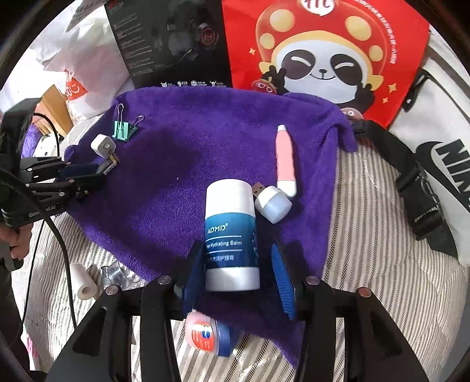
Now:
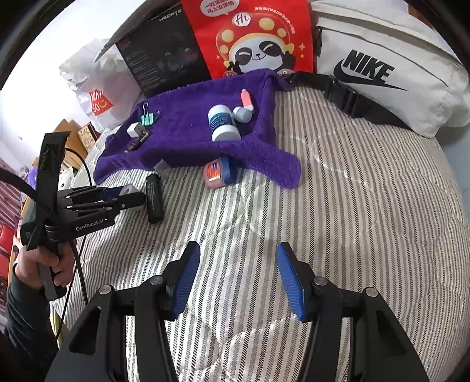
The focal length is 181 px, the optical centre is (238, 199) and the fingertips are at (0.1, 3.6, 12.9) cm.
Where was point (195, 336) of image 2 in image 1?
out of view
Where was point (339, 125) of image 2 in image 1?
[401, 253]
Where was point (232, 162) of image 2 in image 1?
[234, 327]
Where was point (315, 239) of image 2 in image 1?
out of view
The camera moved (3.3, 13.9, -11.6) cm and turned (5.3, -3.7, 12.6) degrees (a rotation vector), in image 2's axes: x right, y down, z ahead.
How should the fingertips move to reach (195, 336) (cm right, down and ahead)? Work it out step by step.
Match in image 1: out of view, so can't triangulate
Estimated depth ≈ 13.3 cm
Right of the camera ≈ -4.2 cm
Down from the camera ≈ 13.1 cm
Offset = (right, down, depth) − fingertips = (-4.2, 13.1, 13.3) − (0.1, 3.6, 12.9) = (-4.3, 9.5, 0.4) cm
Would closing now pinch that exact spot? no
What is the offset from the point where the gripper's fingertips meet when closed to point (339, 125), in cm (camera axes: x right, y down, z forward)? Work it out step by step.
Match in image 1: (401, 253)
Lens distortion: too large to triangulate
Estimated depth ≈ 22.3 cm
Right of the camera ≈ 15.0 cm
Down from the camera ≈ -11.1 cm
Offset = (right, down, depth) − fingertips = (15.0, -11.1, 22.3) − (0.1, 3.6, 12.9) = (14.9, -14.7, 9.4) cm
Would closing now pinch that exact spot? no
